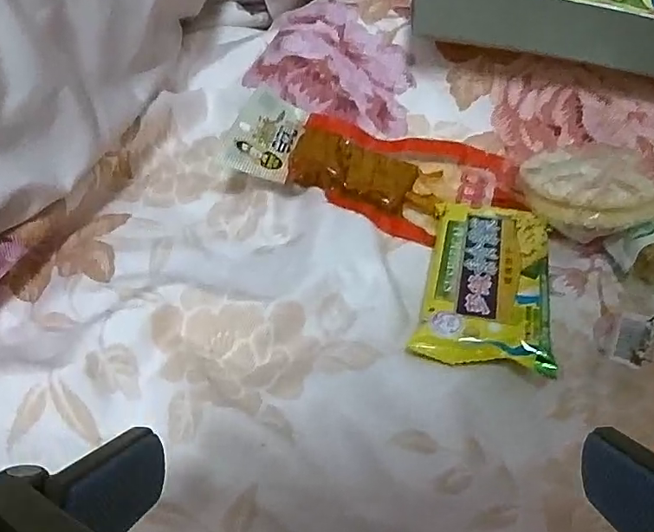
Prompt: Depth reading at the point at 574,300 (inches)? A rough figure will do. Reply in plain English.
Response: I'd estimate 11 in.

Prompt: I'm trying to figure out how much farther back the point at 185,104 is than the point at 27,119. Any idea (inches)? A rough figure will do. Reply in plain English.
Response: Roughly 5 in farther from the camera.

Prompt: If you measured straight from the point at 236,338 to the point at 623,332 with a ruler, what would you get (inches)? A rough figure will do. Reply in plain English.
Response: I'd say 7 in.

Prompt: How far does the point at 368,199 lie from the point of view of this shot (inches)? A rough figure will do. Reply in plain English.
Response: 13 in.

Prompt: How far off is the point at 202,478 from whoever took this picture (inches)? A rough figure will do. Reply in plain English.
Response: I'd say 8 in.

Prompt: What distance is the point at 236,338 from the camera at (inches)? A rough figure will do. Reply in plain English.
Response: Looks like 10 in.

Prompt: is the point at 623,332 closer than 20 in to the camera
Answer yes or no.
Response: Yes

